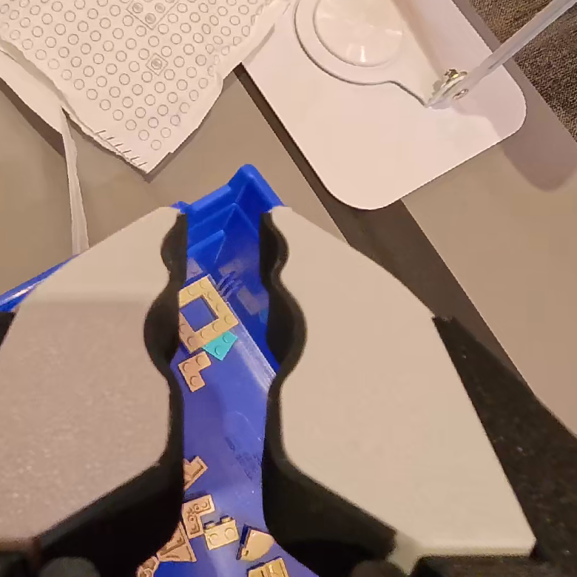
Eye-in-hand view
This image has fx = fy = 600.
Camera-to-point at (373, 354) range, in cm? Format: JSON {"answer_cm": 9.1}
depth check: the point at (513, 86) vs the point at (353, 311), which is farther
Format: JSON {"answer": "point at (513, 86)"}
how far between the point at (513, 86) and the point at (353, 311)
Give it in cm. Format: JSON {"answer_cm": 38.5}
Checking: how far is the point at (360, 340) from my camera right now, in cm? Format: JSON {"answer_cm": 9.3}
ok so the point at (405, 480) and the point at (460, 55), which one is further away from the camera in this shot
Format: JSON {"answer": "point at (460, 55)"}
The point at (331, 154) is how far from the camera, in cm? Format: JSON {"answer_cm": 37.3}
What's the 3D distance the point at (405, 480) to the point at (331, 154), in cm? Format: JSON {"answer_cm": 31.8}
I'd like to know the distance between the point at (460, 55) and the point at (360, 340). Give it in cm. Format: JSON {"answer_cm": 38.2}
